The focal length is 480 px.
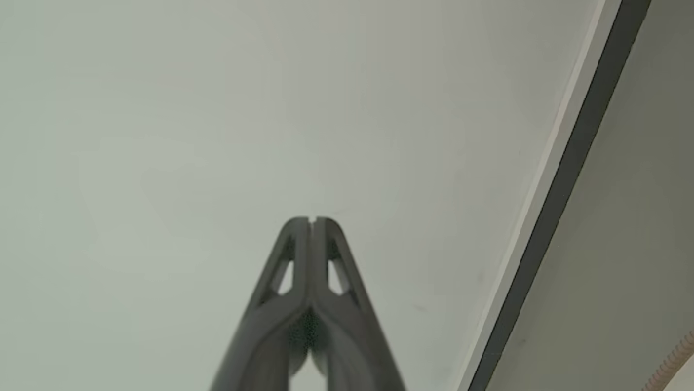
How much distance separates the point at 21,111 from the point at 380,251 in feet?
1.88

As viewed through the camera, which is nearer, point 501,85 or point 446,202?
point 501,85

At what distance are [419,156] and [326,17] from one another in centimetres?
24.7

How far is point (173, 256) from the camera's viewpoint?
0.77 m

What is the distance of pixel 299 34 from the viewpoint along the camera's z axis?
616 mm

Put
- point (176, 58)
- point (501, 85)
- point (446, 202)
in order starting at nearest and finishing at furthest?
point (176, 58) → point (501, 85) → point (446, 202)

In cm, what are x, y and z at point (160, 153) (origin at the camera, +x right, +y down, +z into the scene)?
(-27.2, -6.1, 67.6)

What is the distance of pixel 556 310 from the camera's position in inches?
32.33

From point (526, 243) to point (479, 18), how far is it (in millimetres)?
388

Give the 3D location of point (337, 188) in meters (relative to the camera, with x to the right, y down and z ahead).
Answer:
(-0.016, -0.011, 0.739)

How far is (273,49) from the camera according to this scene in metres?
0.62

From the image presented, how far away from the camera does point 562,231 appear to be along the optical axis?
81.7 centimetres

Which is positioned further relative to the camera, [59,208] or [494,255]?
[494,255]

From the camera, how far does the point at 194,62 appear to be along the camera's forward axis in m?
0.62

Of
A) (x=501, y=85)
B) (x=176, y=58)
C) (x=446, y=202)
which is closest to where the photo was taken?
(x=176, y=58)

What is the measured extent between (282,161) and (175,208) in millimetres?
184

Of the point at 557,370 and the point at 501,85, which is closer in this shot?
the point at 501,85

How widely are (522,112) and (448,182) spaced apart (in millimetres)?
148

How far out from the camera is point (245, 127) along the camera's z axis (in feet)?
2.20

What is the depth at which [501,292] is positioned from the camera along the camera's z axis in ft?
2.87

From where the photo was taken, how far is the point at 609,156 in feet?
2.37

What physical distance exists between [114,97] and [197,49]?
13.5 cm

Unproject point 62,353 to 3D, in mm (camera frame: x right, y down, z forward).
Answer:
(-533, 296, 851)
